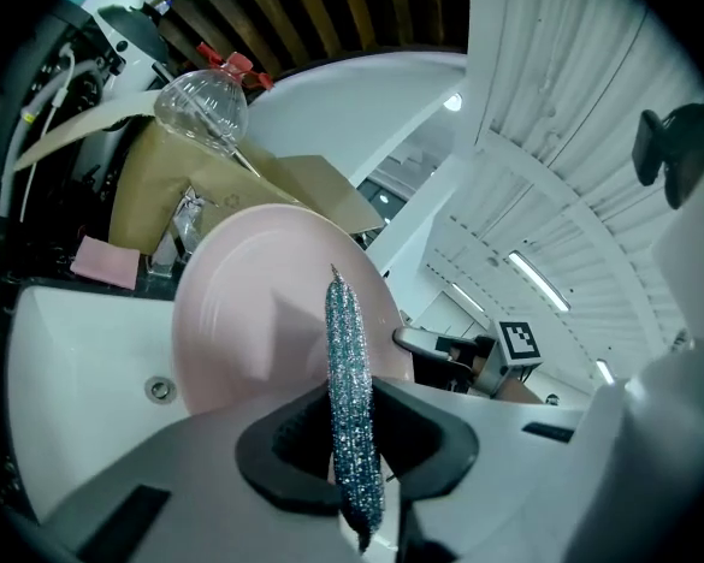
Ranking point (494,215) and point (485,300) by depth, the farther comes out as point (485,300).
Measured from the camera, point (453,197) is 8.1 feet away.
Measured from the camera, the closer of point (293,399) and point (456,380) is point (293,399).
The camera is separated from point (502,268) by 9.1 feet.
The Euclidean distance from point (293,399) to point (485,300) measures 16.4 feet.
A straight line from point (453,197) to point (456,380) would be 10.0 feet long.
